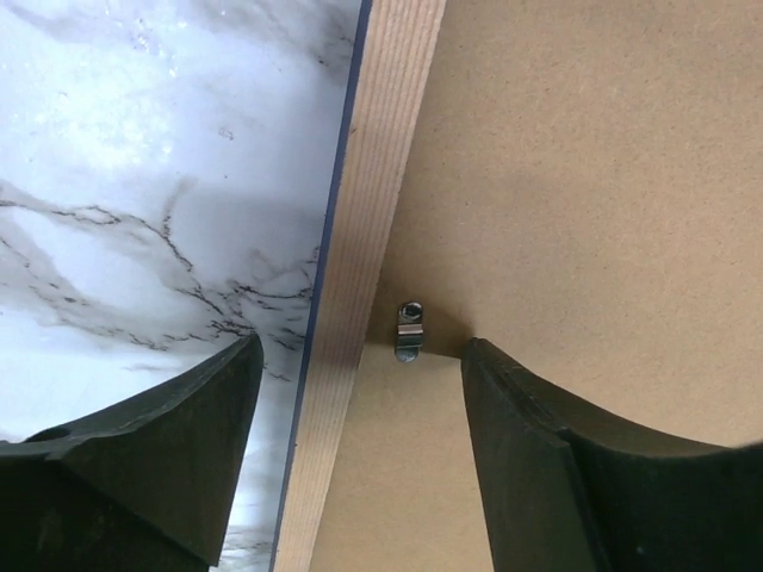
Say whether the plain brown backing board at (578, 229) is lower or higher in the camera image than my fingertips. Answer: higher
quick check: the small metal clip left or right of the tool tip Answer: right
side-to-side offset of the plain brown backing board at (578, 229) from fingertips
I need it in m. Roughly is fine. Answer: right by 0.06 meters
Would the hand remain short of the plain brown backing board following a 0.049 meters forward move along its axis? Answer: no
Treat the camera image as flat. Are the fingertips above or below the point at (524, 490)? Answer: above
